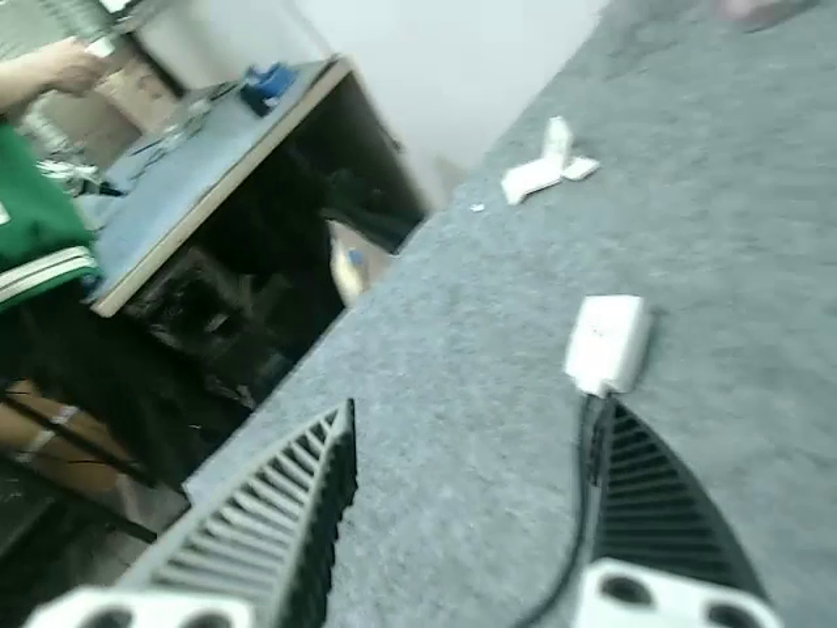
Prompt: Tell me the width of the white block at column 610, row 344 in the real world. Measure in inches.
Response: 1.5in

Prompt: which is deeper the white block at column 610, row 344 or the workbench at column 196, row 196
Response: the workbench

